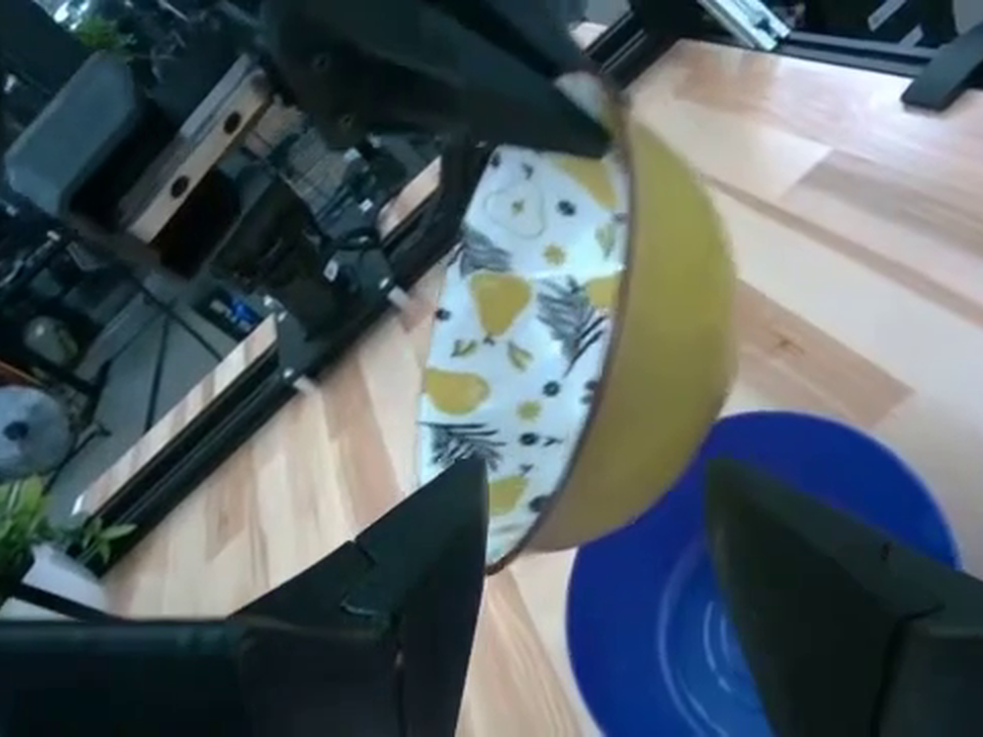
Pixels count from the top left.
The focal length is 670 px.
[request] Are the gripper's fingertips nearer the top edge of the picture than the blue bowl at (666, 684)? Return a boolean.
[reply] True.
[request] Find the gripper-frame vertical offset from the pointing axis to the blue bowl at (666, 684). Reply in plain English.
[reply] The up/down offset of the blue bowl at (666, 684) from the tool axis, in gripper coordinates, is 13 cm down.
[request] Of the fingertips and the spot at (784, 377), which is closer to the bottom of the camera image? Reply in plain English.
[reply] The fingertips are nearer the bottom of the camera image than the spot at (784, 377).
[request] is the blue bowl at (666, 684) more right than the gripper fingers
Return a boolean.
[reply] true
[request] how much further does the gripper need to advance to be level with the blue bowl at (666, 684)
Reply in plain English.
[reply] Along the gripper's pointing direction, the blue bowl at (666, 684) lies ahead of the fingertips by 9 cm.
